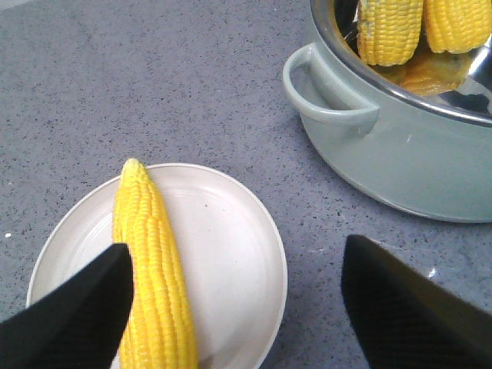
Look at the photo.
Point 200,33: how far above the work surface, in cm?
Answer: It's 0.0 cm up.
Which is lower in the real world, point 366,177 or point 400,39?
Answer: It's point 366,177.
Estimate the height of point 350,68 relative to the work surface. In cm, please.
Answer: Its height is 13.1 cm.
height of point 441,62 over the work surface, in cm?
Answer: Its height is 5.8 cm.
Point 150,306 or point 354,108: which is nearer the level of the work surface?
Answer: Point 150,306 is lower.
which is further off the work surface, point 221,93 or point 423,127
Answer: Point 423,127 is higher.
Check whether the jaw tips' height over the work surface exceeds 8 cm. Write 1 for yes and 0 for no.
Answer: 1
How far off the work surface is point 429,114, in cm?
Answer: It's 13.0 cm up.
